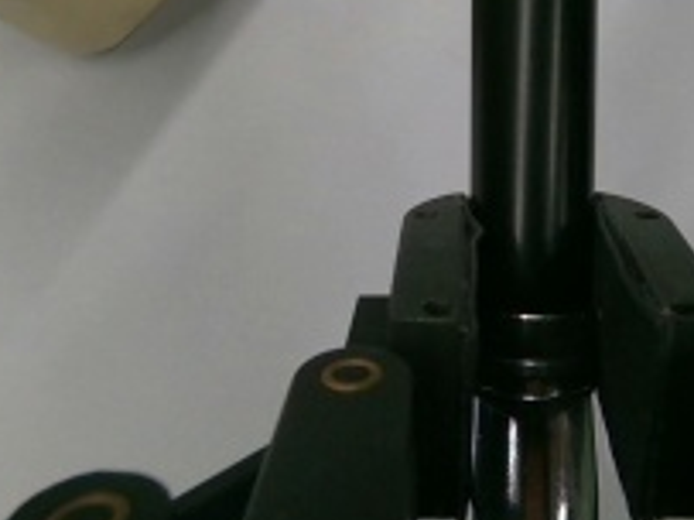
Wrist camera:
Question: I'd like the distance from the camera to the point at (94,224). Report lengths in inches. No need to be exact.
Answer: Roughly 8 inches from the viewpoint.

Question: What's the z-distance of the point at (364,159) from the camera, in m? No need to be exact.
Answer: The camera is 0.20 meters from the point at (364,159).

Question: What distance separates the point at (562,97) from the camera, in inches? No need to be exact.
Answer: Maybe 4 inches.

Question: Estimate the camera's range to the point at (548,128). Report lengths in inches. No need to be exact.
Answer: Looks like 4 inches.

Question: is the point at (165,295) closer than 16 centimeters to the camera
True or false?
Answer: false

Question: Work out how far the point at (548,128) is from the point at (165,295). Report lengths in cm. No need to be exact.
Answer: About 14 centimeters apart.

